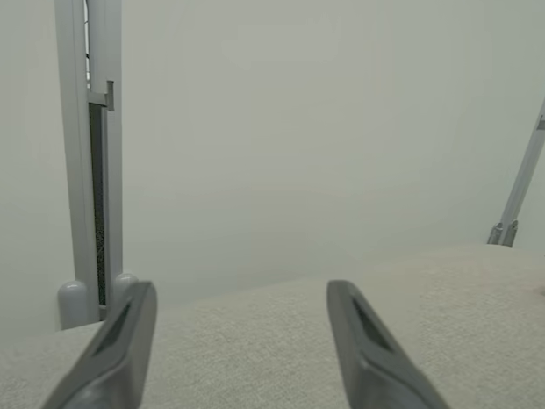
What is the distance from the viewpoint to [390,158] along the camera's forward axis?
2.785 ft

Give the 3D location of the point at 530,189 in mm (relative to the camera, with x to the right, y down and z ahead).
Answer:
(673, -38, 1152)

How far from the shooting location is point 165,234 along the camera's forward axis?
63.5 centimetres

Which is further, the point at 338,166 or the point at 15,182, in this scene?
the point at 338,166

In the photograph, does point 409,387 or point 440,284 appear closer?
point 409,387

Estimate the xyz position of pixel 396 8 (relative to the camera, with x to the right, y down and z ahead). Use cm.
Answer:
(19.7, -30.9, 73.4)

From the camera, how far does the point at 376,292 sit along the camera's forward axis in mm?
386

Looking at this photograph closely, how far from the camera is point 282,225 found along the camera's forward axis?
755mm

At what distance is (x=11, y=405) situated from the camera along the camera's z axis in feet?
0.700

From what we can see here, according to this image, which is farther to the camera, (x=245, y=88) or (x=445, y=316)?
(x=245, y=88)

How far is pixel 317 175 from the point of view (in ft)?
2.501

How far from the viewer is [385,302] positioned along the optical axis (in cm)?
36.5

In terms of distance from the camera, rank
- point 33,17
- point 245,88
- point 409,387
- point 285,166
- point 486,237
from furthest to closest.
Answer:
point 486,237
point 285,166
point 245,88
point 33,17
point 409,387

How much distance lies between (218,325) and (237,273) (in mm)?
427

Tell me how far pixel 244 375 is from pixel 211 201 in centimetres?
42.9

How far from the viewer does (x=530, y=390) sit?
0.263 meters

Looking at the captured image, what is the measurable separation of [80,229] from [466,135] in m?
0.792

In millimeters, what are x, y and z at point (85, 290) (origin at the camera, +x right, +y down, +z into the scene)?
(-263, 120, 587)

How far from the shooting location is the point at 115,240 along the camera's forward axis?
59.7 centimetres

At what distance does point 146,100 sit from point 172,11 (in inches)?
4.26

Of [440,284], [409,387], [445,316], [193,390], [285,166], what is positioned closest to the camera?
[409,387]

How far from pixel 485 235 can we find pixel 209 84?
2.925ft

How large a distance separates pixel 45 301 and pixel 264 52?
1.504 feet
